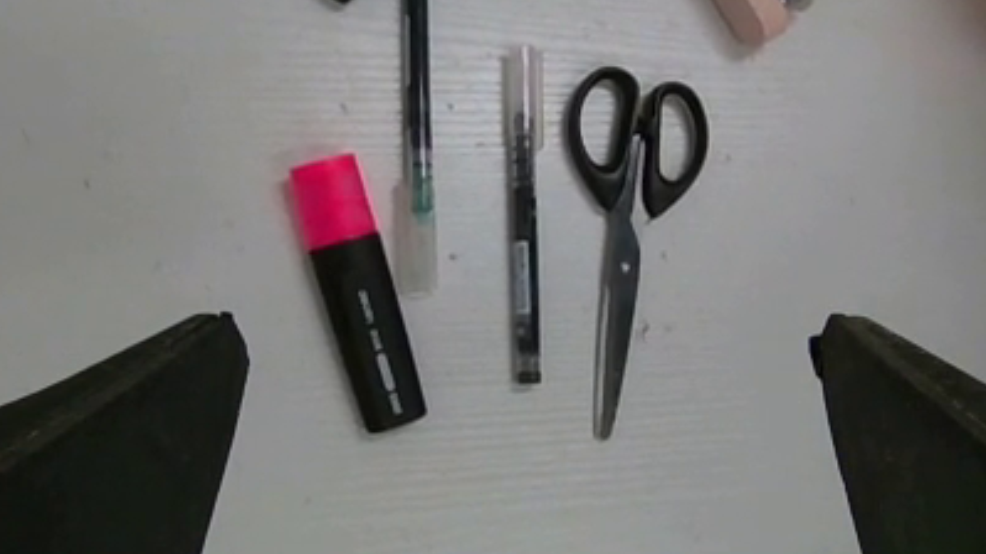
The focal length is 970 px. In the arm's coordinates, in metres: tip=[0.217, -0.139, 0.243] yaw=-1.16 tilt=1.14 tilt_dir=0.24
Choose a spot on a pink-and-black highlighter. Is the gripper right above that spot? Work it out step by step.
Pink-and-black highlighter: pixel (357, 298)
Going straight down, the gripper lands at: (345, 402)
Offset right in the picture: about 0.000 m
Offset up in the picture: about 0.038 m
Picture right, in the arm's axes = (cos(yaw), sin(yaw)) = (cos(-1.16), sin(-1.16)) = (0.399, -0.917)
Picture up, in the arm's axes = (-sin(yaw), cos(yaw)) = (0.917, 0.399)
Move = offset right * picture right + offset up * picture up = 0.000 * (0.399, -0.917) + 0.038 * (0.917, 0.399) = (0.035, 0.015) m
New position = tip + move = (0.217, -0.139) + (0.035, 0.015) = (0.252, -0.124) m
Length of the move = sqrt(0.035^2 + 0.015^2) = 0.038 m
Lined up (within 0.02 m)? 0.038 >= 0.02, so no
